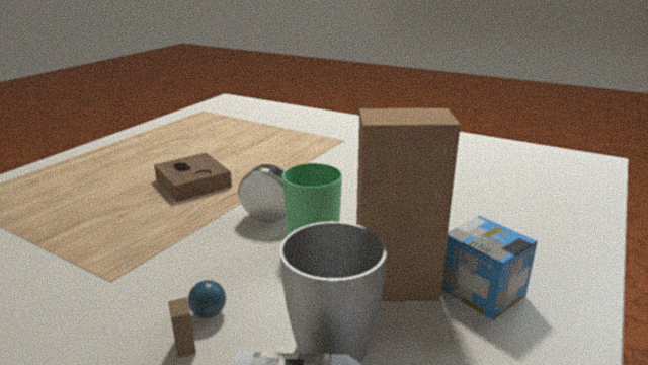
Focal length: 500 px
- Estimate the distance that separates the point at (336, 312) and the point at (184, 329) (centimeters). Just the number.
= 16
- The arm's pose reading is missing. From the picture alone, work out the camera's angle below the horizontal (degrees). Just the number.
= 25
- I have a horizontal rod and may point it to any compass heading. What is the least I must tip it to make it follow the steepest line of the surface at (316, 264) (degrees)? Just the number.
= 85
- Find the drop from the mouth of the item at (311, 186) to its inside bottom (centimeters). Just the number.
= 10
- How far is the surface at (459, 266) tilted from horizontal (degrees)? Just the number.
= 90
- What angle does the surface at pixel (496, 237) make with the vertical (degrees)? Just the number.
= 90
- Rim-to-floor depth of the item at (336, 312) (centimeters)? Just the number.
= 11
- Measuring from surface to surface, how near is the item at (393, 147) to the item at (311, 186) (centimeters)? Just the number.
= 5
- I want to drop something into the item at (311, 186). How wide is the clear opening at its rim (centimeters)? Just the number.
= 8
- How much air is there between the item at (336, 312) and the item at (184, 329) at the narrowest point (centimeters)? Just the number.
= 9
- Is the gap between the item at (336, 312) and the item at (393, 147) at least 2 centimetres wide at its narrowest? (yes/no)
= yes
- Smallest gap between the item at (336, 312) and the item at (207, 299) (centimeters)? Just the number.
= 9
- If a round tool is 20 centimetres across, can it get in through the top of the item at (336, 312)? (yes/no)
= no
